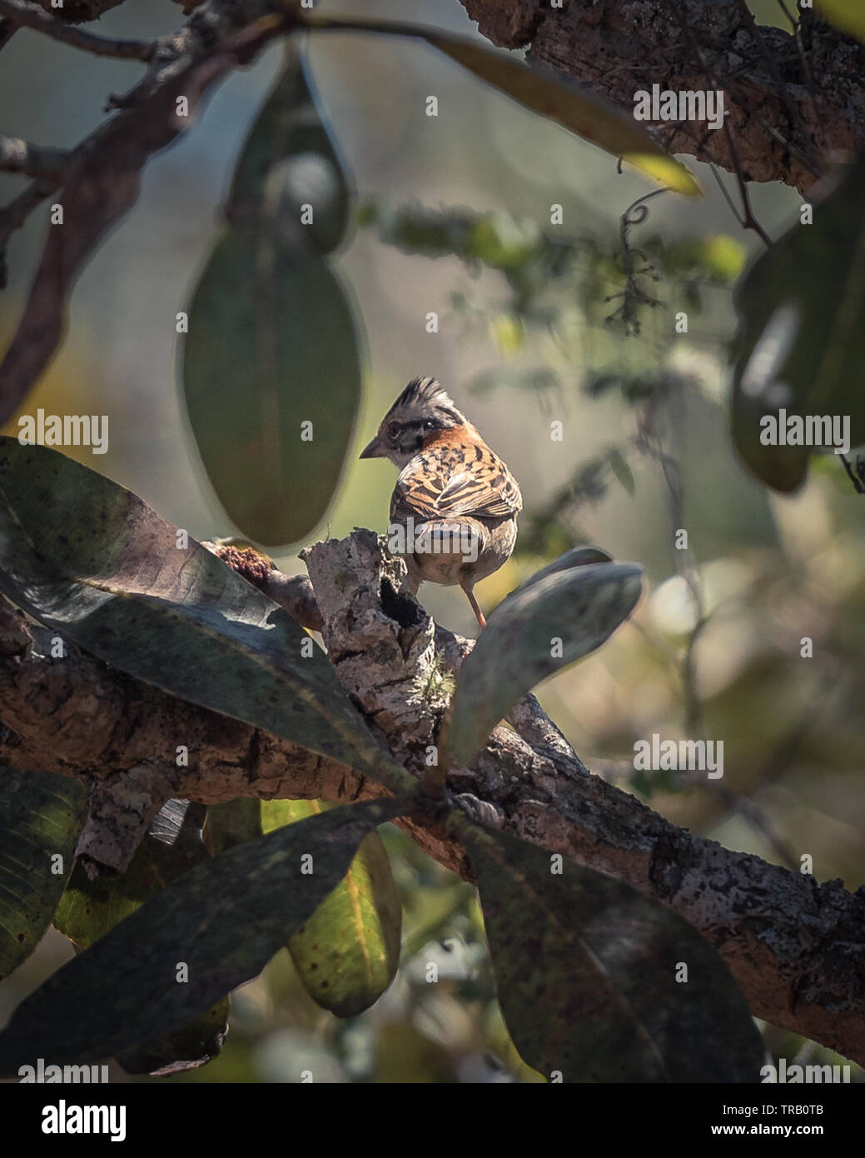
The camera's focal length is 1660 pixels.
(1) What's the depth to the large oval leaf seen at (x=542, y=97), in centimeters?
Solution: 52.5
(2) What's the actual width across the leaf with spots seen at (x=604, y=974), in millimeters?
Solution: 75
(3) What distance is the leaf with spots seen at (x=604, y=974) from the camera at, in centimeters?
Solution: 60.9
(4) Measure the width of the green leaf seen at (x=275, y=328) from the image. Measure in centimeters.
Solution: 5.3
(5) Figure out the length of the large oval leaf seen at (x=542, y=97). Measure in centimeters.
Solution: 13.6
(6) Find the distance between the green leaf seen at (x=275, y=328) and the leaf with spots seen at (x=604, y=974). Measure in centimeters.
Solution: 26.4
